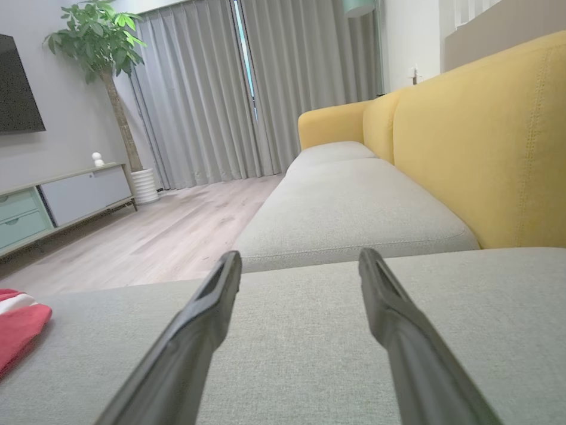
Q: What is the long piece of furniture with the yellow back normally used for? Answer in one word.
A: Sitting
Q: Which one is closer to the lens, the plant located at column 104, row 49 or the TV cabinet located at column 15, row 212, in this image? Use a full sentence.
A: Between the plant located at column 104, row 49 and the TV cabinet located at column 15, row 212, the one closer to the camera is the TV cabinet.
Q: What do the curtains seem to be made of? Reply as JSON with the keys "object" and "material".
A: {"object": "curtains", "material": "fabric"}
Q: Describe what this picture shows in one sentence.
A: A two-fingered gripper is held over the grey seat of a sofa with a yellow back, in a living room with a low cabinet, a tall potted plant and closed grey curtains.
